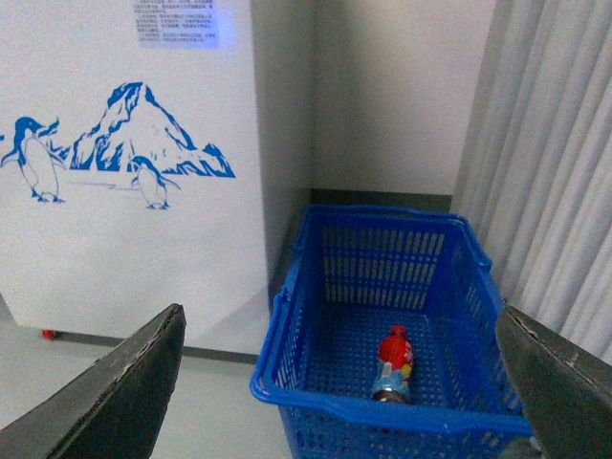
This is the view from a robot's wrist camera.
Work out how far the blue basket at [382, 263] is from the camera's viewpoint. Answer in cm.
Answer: 81.4 centimeters
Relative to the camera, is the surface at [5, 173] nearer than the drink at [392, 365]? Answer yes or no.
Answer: yes
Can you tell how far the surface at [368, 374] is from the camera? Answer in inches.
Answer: 28.4 inches
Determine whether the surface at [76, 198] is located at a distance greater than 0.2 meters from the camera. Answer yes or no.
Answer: yes
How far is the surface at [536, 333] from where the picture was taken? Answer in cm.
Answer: 8.6 centimeters
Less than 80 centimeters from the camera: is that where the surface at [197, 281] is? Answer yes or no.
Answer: yes
